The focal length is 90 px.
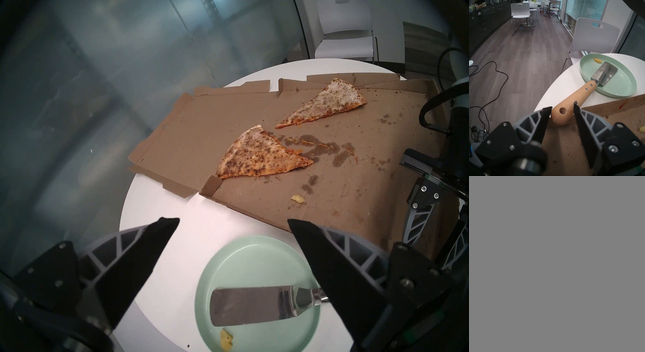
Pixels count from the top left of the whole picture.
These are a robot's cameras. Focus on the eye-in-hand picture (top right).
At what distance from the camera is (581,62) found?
0.845 feet

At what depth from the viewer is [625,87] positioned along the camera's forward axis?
0.226 meters

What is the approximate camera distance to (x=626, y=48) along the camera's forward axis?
2.678ft

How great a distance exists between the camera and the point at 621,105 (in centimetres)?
16.3

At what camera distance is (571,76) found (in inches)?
9.34

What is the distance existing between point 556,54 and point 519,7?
1.527 metres

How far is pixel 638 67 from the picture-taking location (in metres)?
0.325

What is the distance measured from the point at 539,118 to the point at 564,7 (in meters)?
4.270

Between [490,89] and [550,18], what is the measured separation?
4.322m

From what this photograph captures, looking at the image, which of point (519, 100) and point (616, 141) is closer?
point (616, 141)

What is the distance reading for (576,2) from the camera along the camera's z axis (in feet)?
6.555

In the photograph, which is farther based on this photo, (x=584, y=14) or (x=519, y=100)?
(x=584, y=14)

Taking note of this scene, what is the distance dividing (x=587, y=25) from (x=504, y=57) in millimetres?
1513

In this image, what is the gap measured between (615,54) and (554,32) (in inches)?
105.75

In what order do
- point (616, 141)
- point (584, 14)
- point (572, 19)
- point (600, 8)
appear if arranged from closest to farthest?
point (616, 141)
point (600, 8)
point (584, 14)
point (572, 19)

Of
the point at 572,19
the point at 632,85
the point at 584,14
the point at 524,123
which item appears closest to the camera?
the point at 524,123

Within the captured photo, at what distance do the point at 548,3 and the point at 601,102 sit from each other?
5754mm

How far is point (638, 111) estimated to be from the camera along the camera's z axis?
0.180 m

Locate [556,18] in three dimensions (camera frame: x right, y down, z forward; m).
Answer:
(-0.047, -3.407, 3.844)

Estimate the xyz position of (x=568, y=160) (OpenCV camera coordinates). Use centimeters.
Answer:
(1.6, 11.0, 11.7)

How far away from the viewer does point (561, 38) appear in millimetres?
2266

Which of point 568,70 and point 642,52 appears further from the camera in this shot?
point 642,52

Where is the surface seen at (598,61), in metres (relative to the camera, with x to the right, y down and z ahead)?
(0.148, -0.094, 0.288)
